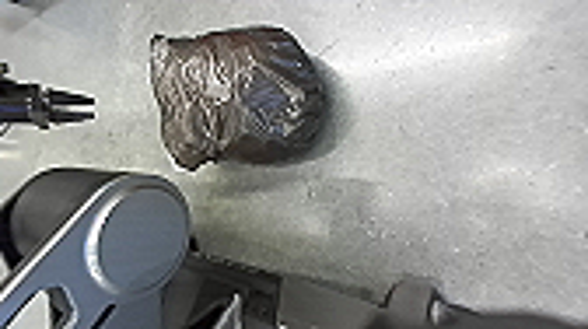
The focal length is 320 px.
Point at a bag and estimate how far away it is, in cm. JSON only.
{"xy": [239, 99], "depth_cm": 52.6}
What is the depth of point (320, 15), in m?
0.655
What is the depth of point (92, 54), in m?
1.174
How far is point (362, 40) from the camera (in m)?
0.607
